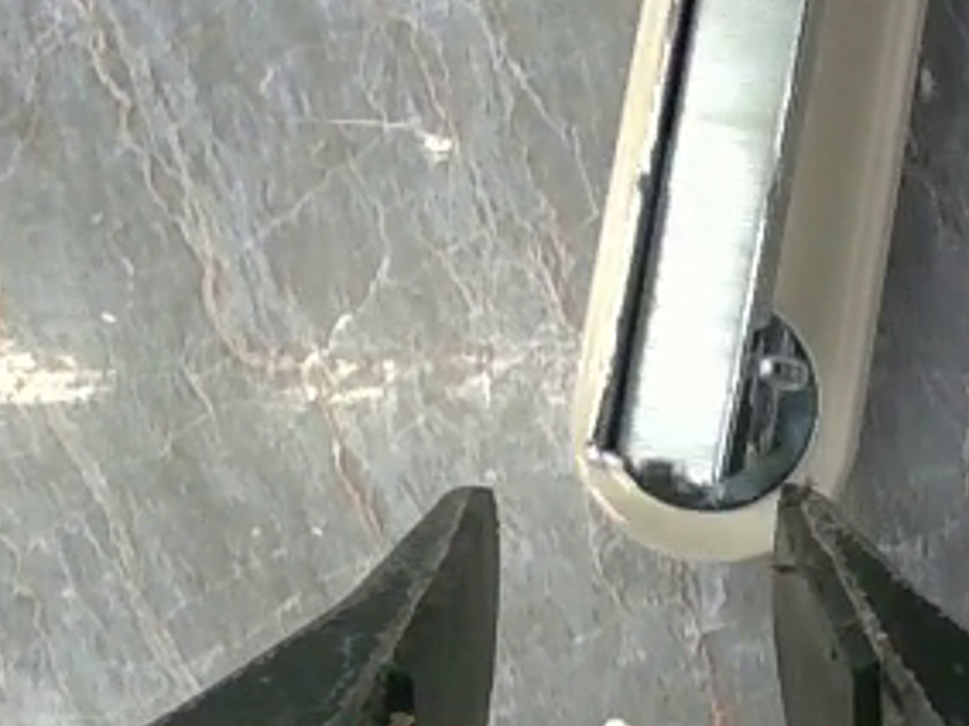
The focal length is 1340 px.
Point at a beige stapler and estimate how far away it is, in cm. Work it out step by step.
Pixel: (731, 327)
Edges: (643, 16), (916, 60)
Apparent size = √((916 − 643)² + (60 − 16)²) = 277 px
Physical size ≈ 3.4 cm
Distance = focal length × physical size / apparent size = 1340 × 3.4 / 277 = 16.4 cm
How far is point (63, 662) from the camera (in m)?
0.240
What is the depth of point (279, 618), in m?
0.227
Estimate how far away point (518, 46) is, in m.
0.199
